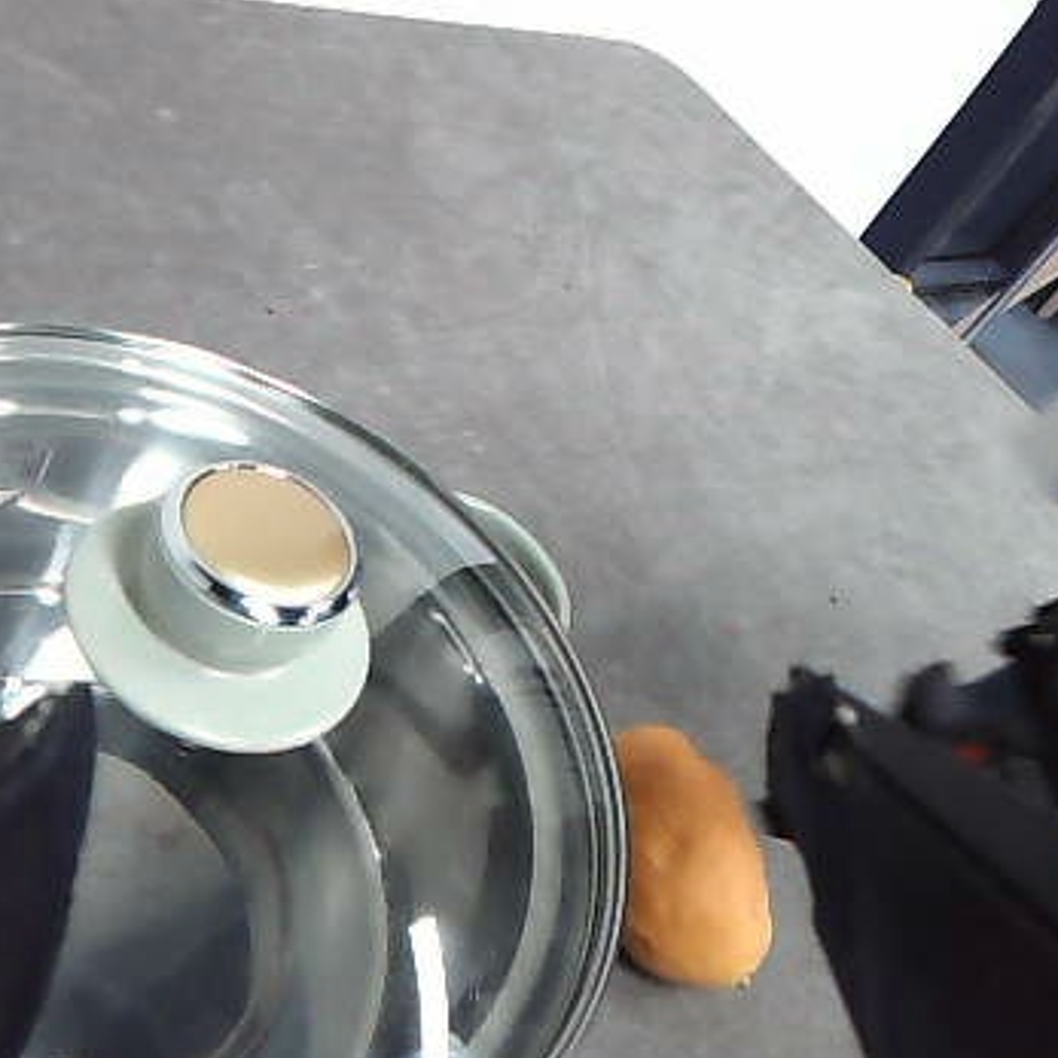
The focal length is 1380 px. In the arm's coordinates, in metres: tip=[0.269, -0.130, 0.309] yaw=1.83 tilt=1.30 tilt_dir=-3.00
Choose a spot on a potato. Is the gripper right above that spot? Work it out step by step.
Potato: at (693, 855)
Where the gripper would land: below the image
Offset right in the image ≈ 0.203 m
Offset up in the image ≈ 0.206 m
Image right, in the arm's axes = (cos(yaw), sin(yaw)) = (cos(1.83), sin(1.83)) = (-0.256, 0.967)
Image up, in the arm's axes = (-sin(yaw), cos(yaw)) = (-0.967, -0.256)
Move = offset right × image right + offset up × image up = 0.203 × (-0.256, 0.967) + 0.206 × (-0.967, -0.256) = (-0.251, 0.144) m
Goal = tip + move = (0.269, -0.130) + (-0.251, 0.144) = (0.018, 0.014) m
Length of the move = √((-0.251)² + 0.144²) = 0.289 m
Lined up (within 0.02 m)? 0.289 ≥ 0.02, so no
